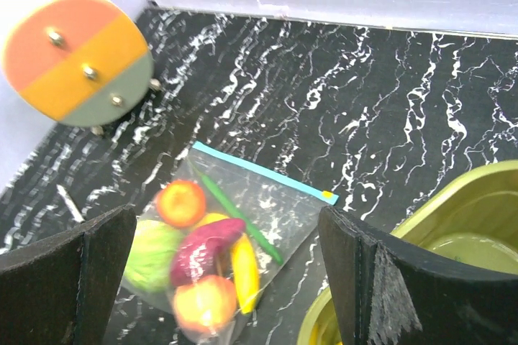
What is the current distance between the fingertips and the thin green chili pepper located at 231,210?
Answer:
about 345 millimeters
